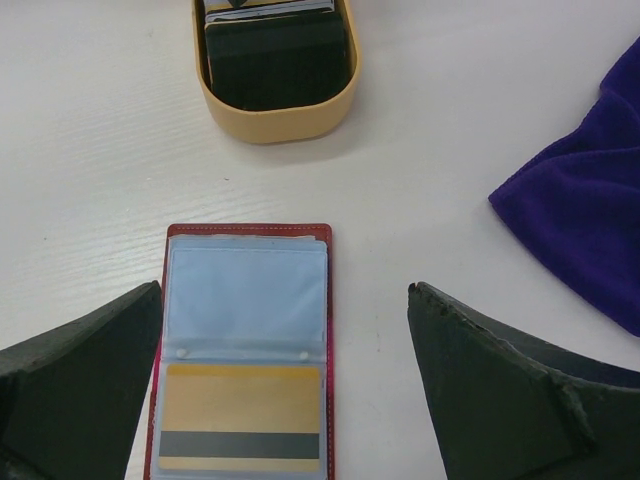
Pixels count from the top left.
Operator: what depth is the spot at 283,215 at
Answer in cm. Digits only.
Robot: 27.8
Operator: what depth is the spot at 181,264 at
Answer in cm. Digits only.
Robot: 25.4
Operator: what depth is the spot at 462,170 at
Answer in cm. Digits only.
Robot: 29.6
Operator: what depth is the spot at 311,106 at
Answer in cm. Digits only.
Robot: 25.4
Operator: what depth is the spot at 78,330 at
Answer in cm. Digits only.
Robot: 9.4
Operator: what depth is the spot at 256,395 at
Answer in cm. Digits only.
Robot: 23.4
